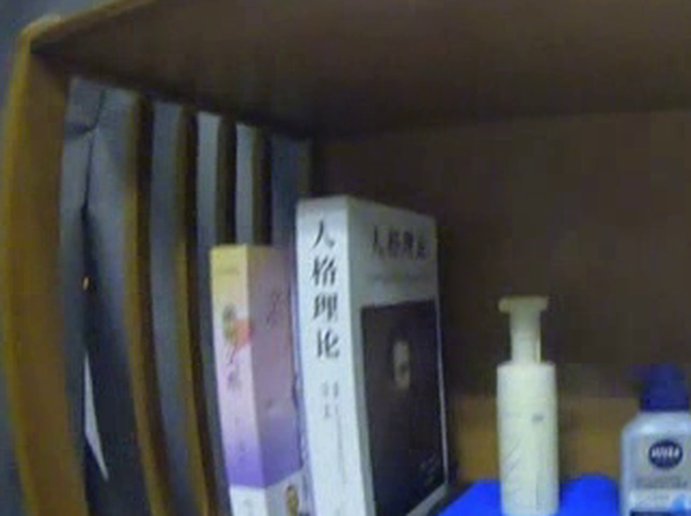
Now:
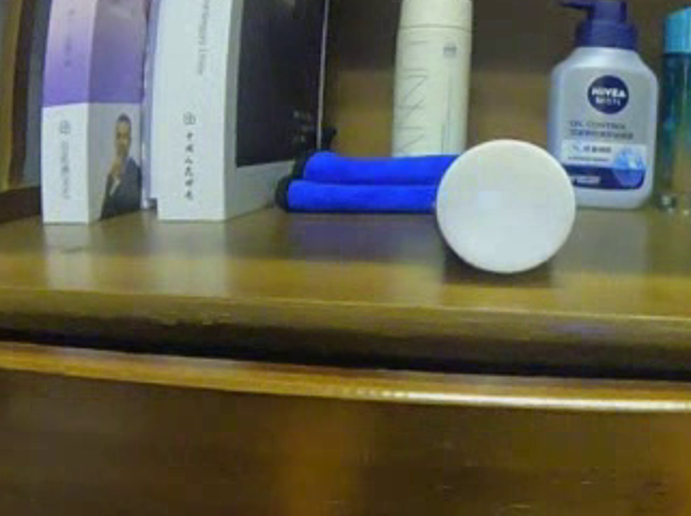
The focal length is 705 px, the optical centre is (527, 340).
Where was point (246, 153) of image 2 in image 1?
out of view
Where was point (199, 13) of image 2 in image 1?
[334, 433]
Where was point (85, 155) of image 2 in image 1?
out of view
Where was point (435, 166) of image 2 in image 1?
out of view
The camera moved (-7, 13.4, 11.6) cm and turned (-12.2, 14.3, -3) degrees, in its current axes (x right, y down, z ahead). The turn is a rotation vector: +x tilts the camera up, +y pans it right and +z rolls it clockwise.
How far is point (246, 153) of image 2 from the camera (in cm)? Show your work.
Same point in image 1: out of view, so can't triangulate
Estimated depth ≈ 29.9 cm
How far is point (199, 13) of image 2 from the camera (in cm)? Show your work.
Same point in image 1: (334, 433)
Lens distortion: too large to triangulate
Estimated depth ≈ 25.1 cm
